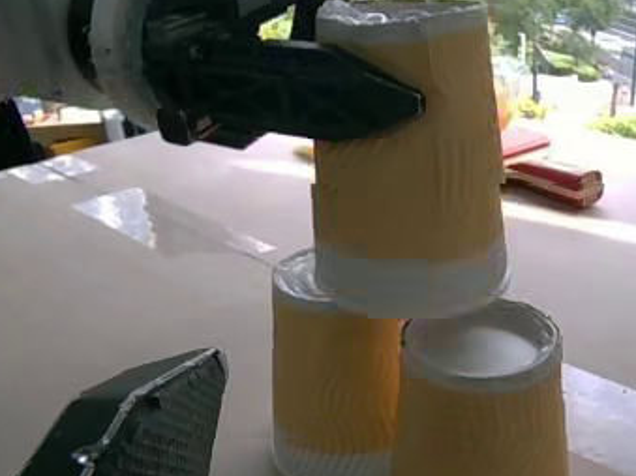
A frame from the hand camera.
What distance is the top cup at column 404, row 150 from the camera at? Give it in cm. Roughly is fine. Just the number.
23
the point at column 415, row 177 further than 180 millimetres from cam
yes
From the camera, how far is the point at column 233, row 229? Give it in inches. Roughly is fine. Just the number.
23
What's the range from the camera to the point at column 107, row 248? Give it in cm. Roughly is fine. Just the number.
57
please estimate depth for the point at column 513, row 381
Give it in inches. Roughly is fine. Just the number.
9
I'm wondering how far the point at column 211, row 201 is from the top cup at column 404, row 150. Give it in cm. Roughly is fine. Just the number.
43
